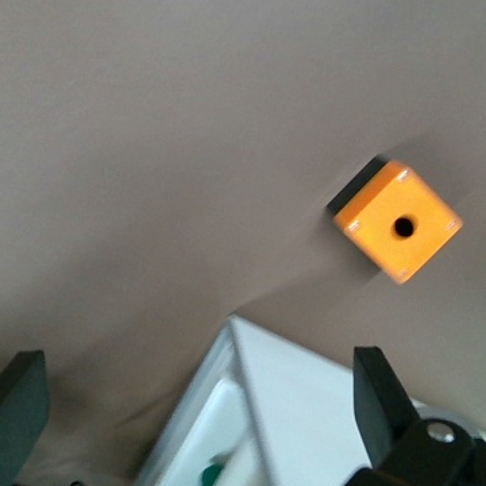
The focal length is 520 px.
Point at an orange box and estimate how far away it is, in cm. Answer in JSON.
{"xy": [388, 212], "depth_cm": 43.8}
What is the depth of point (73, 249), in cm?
47.9
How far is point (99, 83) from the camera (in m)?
0.450
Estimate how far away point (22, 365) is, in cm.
13.7
